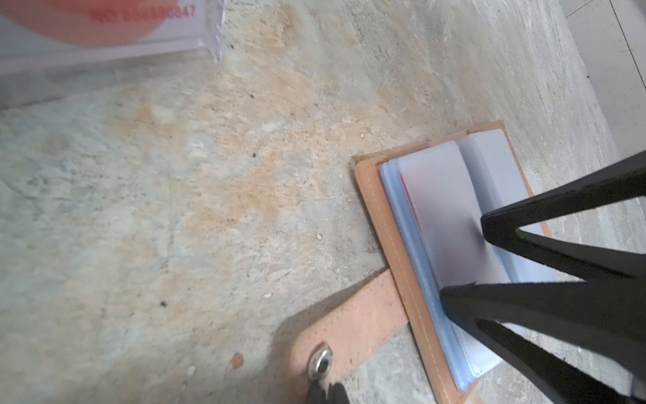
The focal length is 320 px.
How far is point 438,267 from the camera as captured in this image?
0.432 ft

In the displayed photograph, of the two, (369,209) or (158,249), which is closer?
(158,249)

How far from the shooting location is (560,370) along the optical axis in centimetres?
10.6

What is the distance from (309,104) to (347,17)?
2.41 inches

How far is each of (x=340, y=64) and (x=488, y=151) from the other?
102 mm

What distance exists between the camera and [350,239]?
120mm

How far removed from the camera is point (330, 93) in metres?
0.139

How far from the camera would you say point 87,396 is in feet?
0.214

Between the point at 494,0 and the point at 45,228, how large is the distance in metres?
0.368

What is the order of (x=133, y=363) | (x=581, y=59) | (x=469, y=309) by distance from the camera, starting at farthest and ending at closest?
(x=581, y=59) > (x=469, y=309) > (x=133, y=363)

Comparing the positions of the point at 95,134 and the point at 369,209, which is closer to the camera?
the point at 95,134

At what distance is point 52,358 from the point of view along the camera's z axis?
64 mm

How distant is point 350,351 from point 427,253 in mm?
51

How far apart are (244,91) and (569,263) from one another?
0.143 metres

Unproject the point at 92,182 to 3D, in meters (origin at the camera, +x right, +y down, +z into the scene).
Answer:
(-0.056, -0.004, 0.079)

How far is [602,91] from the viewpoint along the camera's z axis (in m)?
0.506

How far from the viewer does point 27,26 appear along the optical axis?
0.240ft

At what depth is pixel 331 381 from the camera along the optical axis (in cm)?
9.7

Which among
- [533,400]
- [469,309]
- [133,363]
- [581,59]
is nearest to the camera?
[133,363]

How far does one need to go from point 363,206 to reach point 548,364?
3.28 inches

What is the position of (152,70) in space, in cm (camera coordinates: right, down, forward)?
(-4.9, -3.5, 9.4)

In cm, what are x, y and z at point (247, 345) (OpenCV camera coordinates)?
(-2.1, 3.8, 8.8)

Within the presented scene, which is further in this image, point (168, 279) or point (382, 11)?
point (382, 11)
